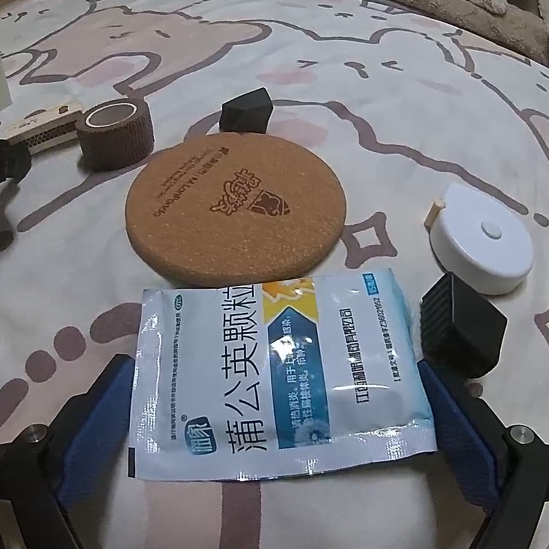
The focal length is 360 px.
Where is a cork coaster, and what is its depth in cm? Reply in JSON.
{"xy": [221, 210], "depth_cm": 14.2}
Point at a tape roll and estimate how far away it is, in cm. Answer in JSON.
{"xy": [116, 132], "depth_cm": 15.7}
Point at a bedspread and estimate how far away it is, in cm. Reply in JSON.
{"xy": [7, 296], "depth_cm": 11.8}
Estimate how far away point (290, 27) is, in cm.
35.3
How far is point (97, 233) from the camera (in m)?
0.141
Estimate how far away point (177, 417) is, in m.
0.095
